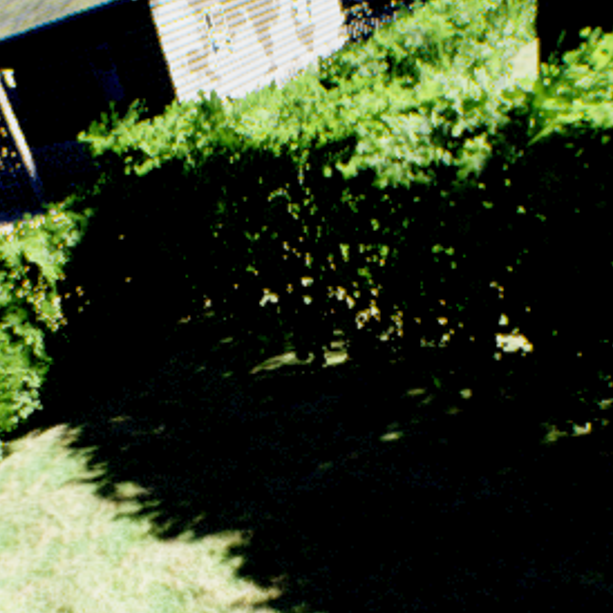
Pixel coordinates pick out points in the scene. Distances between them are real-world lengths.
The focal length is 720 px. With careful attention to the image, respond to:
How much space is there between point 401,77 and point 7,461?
12.7m

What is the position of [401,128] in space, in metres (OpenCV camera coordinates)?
(0.75, -1.38, 6.40)

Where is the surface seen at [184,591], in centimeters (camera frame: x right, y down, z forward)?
(-107, 249, 582)

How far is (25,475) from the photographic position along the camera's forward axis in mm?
8232

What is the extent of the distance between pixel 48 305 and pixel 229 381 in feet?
8.44

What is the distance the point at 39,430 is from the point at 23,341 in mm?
1217

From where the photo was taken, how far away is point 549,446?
21.7 feet

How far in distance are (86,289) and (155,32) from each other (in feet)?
46.9

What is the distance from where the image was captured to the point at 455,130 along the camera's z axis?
5.91 metres

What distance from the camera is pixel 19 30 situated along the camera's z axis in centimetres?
2318

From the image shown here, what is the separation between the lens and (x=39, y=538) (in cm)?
701

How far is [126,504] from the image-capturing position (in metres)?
7.22

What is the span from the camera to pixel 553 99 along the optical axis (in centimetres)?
538

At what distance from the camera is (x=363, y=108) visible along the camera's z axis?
7766mm

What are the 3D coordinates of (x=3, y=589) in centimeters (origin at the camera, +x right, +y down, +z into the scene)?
(-296, 275, 636)

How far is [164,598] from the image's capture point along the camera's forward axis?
5.80 m
